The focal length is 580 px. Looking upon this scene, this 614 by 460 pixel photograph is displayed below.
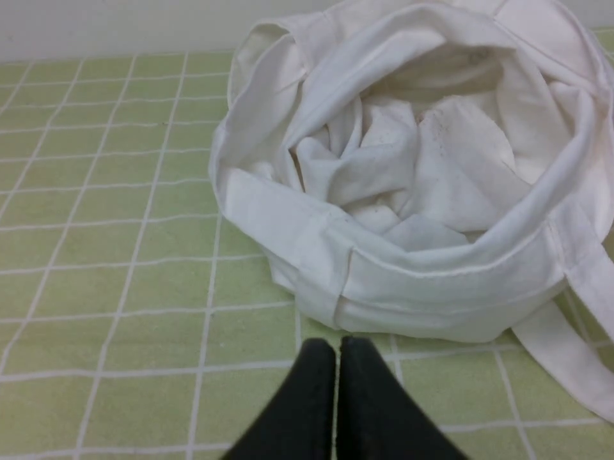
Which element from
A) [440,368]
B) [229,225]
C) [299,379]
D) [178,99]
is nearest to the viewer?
[299,379]

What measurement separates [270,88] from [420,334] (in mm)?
145

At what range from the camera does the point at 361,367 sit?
0.100 metres

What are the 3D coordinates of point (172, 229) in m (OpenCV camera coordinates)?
(-0.084, -0.001, 0.363)

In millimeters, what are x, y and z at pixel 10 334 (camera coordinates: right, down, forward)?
(-153, 54, 304)

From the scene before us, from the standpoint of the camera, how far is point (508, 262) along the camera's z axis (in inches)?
8.27

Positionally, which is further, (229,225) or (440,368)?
(229,225)

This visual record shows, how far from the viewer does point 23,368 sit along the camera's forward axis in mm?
287

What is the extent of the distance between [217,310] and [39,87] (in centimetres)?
32.7

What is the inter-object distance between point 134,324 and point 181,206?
0.100 meters

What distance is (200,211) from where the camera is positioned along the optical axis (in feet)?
1.232

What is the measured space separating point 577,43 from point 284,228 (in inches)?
6.51

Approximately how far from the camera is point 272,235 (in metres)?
0.254

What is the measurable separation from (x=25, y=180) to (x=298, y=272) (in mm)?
255

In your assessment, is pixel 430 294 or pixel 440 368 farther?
pixel 440 368

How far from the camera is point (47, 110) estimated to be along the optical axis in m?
0.486

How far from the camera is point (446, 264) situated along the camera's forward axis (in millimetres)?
215

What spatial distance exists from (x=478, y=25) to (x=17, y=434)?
28.8 cm

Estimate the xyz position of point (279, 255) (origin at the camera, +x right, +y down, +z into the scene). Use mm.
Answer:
(-12, 11, 249)

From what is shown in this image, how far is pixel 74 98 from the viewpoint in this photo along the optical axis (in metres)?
0.502

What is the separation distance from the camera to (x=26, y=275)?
13.30 inches

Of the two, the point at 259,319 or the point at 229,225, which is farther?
the point at 229,225

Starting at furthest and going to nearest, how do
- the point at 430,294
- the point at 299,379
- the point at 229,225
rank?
1. the point at 229,225
2. the point at 430,294
3. the point at 299,379
